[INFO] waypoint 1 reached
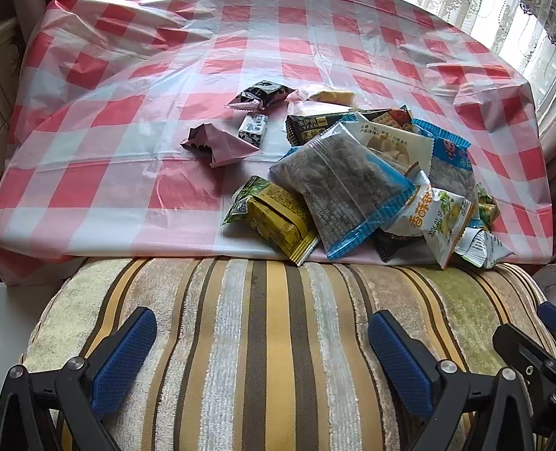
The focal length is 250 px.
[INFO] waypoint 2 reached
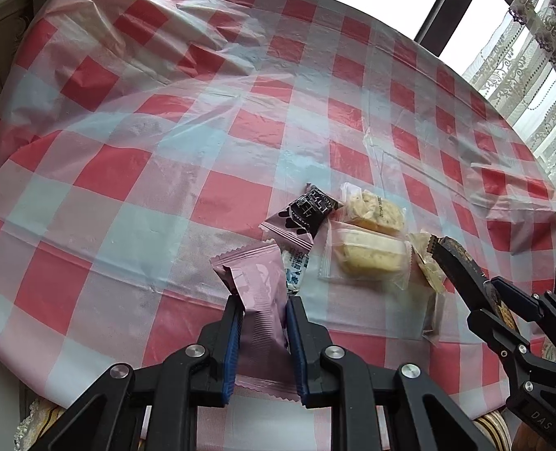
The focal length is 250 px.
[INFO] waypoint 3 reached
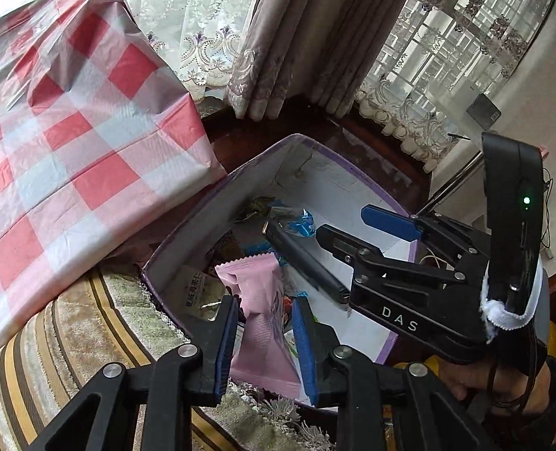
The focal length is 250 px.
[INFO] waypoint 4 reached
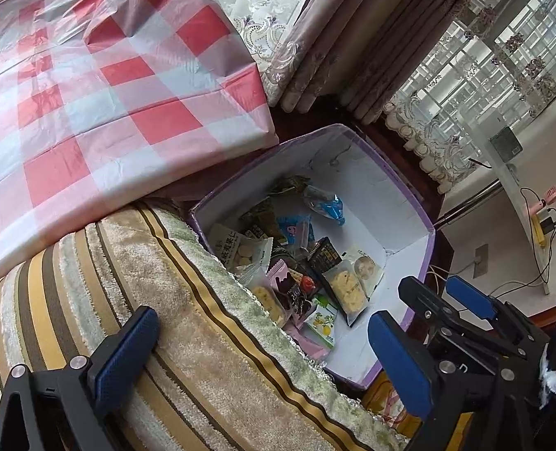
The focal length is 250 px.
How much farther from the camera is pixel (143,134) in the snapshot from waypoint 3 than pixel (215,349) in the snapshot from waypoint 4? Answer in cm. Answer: 13.6 cm.
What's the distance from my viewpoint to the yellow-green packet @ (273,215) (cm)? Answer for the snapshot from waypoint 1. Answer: 15.8 cm.
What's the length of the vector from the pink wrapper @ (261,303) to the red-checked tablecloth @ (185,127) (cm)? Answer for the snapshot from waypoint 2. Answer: 20.5 cm.
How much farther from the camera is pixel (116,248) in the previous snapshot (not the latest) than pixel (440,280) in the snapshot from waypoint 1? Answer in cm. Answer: 3.8 cm.
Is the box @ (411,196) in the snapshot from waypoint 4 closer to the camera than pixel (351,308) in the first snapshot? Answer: No.
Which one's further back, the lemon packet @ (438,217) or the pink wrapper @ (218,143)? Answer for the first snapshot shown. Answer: The pink wrapper.
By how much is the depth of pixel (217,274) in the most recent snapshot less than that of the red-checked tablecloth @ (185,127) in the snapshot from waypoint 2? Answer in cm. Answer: 8.7 cm.
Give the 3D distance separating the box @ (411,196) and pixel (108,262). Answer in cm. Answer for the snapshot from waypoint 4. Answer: 41.7 cm.
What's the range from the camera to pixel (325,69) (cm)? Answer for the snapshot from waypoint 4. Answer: 100.1 cm.
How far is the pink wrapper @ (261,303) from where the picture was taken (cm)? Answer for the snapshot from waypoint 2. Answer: 10.6 cm.
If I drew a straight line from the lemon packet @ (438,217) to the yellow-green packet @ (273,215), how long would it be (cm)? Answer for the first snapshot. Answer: 11.3 cm.
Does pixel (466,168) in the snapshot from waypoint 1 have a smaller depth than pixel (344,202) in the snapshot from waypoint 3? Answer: Yes.
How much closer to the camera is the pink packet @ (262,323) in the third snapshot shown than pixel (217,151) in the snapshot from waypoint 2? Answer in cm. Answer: 12.3 cm.
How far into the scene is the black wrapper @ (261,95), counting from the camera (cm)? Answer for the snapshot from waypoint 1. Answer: 23.3 cm.
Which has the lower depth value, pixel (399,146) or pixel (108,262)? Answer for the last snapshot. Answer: Pixel (108,262).
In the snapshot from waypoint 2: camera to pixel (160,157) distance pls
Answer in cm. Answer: 20.3 cm.
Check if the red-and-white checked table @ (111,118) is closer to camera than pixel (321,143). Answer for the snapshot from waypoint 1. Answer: No.
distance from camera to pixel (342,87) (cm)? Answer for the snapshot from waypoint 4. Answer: 147.8 cm.
